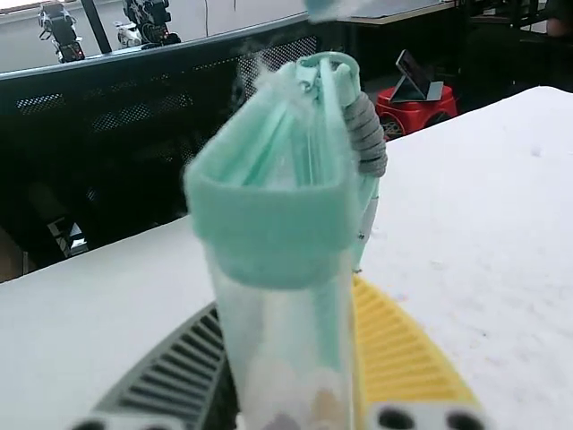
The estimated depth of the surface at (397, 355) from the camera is 5 in.
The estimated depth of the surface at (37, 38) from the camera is 56 in.
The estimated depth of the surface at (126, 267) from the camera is 16 in.
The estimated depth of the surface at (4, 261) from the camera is 41 in.
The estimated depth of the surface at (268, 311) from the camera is 5 in.
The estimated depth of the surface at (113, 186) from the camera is 22 in.
